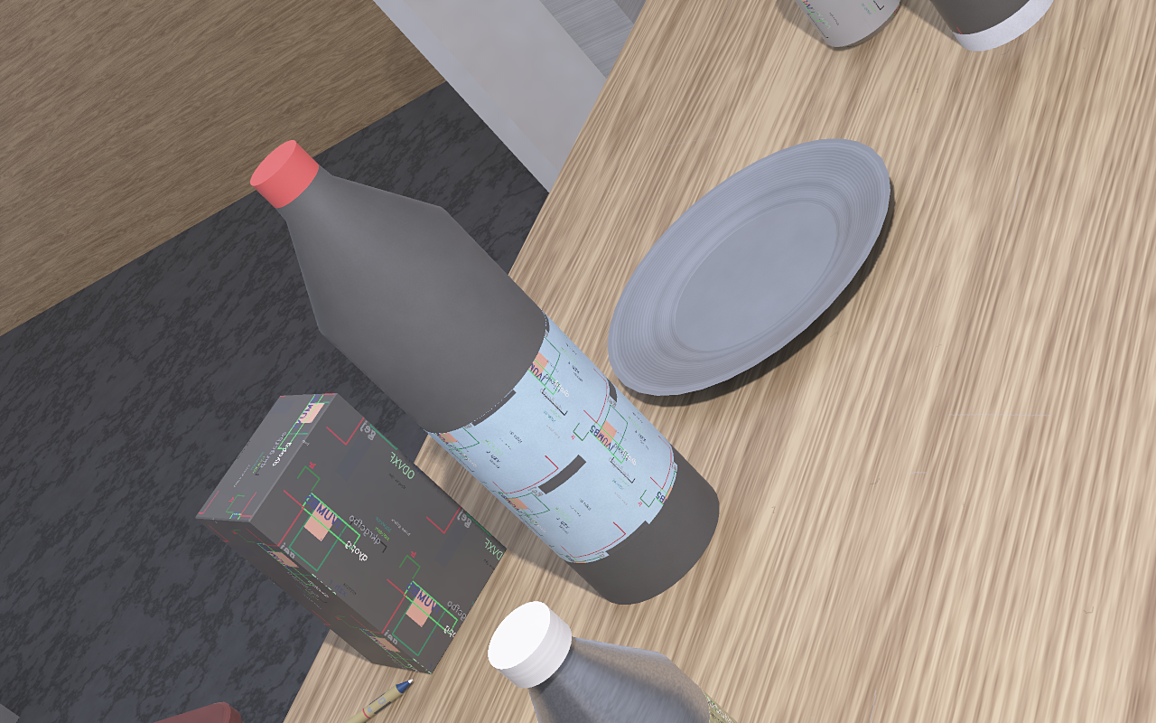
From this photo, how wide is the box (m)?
The real width of the box is roughly 0.109 meters.

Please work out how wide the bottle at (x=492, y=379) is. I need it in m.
For the bottle at (x=492, y=379), the width is 0.085 meters.

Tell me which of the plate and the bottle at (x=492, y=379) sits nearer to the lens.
Checking the plate against the bottle at (x=492, y=379), the one with less depth is the bottle.

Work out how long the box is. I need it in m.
The actual length of the box is close to 0.169 meters.

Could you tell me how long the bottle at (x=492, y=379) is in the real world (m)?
Measured end to end, the bottle at (x=492, y=379) is approximately 0.317 meters.

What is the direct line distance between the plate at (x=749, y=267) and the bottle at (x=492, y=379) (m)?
The 3D distance between the plate at (x=749, y=267) and the bottle at (x=492, y=379) comes to 0.294 meters.

